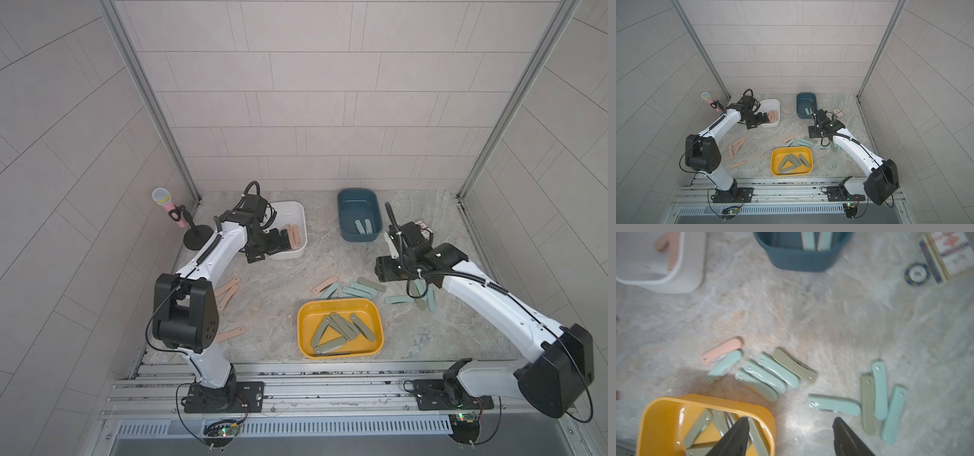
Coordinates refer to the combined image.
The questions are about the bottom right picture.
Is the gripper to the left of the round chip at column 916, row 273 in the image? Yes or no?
yes
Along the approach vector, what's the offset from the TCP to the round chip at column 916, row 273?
Close to 0.21 m.
